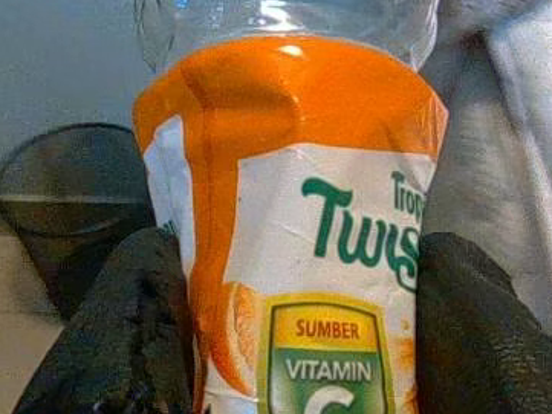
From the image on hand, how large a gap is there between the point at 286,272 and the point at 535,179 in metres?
0.442

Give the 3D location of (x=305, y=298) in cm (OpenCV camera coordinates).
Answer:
(0.3, 1.1, 7.2)

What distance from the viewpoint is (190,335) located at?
2.96 inches

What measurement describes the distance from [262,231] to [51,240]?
845 millimetres

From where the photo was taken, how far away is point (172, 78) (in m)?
0.081

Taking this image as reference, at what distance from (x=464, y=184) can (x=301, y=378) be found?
55.5 cm

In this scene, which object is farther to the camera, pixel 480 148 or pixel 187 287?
pixel 480 148

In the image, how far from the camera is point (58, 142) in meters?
0.942

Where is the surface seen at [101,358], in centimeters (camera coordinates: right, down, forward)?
(-1.8, 1.6, 6.3)

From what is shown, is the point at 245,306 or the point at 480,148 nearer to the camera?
the point at 245,306

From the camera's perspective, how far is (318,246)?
0.240 feet

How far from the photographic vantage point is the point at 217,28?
8.9cm

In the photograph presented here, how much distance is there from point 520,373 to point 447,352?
1.1 centimetres

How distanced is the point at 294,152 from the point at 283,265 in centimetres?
1.3

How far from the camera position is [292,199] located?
0.073 metres

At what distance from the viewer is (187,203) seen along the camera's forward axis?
0.262 ft

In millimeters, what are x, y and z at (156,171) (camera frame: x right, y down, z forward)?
(-17, -5, 86)

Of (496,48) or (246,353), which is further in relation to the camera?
(496,48)

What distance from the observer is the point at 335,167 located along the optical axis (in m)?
0.075

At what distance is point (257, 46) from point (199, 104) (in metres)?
0.010

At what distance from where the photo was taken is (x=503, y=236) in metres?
0.498
